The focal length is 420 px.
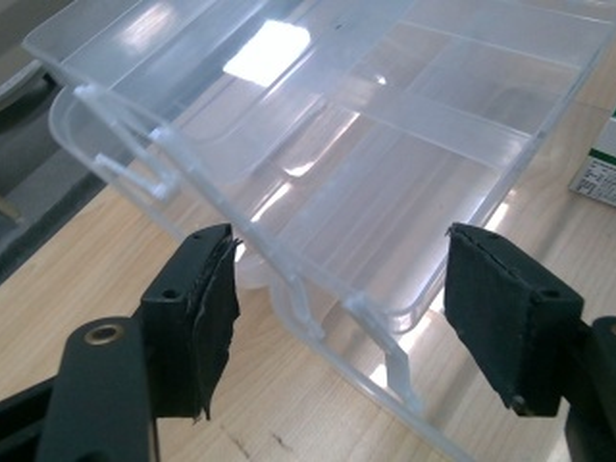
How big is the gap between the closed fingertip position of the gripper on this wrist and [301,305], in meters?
0.20

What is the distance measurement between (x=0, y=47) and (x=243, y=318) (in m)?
1.22

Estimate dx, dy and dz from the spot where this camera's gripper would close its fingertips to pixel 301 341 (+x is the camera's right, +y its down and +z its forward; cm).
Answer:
(-1.2, 7.3, 19.0)

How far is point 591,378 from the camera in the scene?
0.07 metres

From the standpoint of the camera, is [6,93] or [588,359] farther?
[6,93]

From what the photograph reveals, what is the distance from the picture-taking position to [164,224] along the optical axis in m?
0.37

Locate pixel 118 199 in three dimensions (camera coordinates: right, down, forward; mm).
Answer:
(-189, -32, 412)

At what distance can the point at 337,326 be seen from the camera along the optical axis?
0.30 m

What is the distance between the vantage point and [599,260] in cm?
28.5

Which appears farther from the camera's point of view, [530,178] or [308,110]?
[308,110]

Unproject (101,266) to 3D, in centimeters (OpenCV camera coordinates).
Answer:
(-18.9, 3.2, 37.6)

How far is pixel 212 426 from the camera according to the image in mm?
287

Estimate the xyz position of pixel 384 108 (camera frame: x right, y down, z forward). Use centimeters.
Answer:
(6.9, -11.2, 38.4)

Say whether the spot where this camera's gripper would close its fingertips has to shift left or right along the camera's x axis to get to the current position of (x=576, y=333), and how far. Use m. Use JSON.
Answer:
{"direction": "right", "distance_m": 0.038}

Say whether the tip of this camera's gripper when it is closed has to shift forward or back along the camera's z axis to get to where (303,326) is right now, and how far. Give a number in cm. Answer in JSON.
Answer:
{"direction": "forward", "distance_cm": 19.2}

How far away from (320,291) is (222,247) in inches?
9.03

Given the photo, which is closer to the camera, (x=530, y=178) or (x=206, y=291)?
(x=206, y=291)

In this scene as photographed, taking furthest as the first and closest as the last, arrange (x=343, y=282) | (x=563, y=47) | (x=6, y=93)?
(x=6, y=93) → (x=563, y=47) → (x=343, y=282)

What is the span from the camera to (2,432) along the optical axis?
61 millimetres

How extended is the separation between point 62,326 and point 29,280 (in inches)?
2.76

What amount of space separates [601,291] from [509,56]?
230mm

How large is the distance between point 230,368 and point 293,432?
0.212ft

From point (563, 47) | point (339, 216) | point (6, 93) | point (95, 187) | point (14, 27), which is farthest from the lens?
point (6, 93)

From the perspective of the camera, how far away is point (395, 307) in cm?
29.5

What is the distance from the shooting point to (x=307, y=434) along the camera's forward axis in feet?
0.90

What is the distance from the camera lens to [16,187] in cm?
138.6

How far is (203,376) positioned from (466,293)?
0.06 metres
